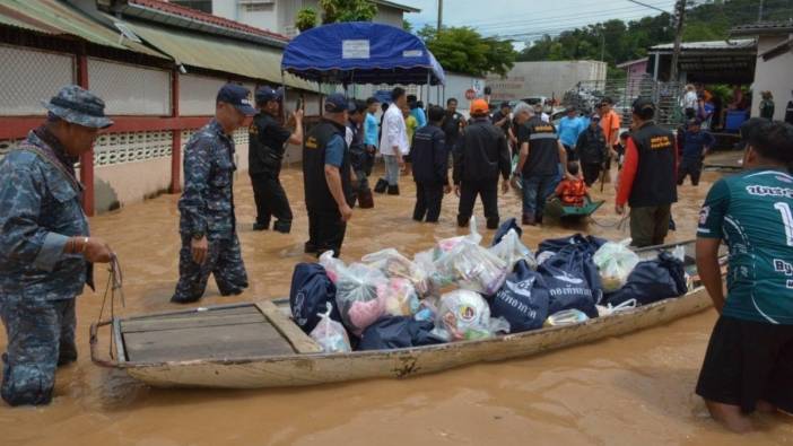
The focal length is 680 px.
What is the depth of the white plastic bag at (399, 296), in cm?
455.9
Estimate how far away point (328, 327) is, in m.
4.268
